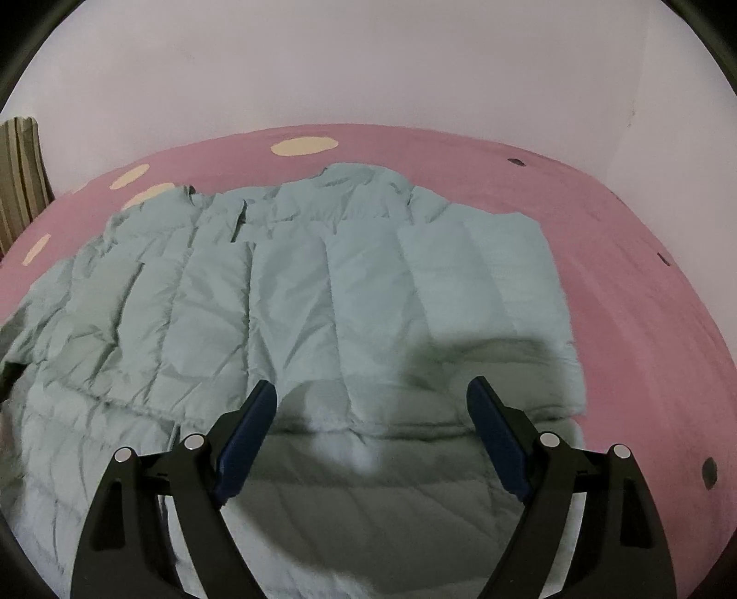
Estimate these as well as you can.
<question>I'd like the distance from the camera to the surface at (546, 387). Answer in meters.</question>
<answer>0.133</answer>
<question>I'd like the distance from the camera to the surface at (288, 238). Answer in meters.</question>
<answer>0.215</answer>
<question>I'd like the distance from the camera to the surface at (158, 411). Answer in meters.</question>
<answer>0.117</answer>
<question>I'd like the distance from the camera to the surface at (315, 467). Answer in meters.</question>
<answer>0.111</answer>
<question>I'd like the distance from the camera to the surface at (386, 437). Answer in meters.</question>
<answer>0.124</answer>
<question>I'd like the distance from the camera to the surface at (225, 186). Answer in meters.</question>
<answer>0.326</answer>
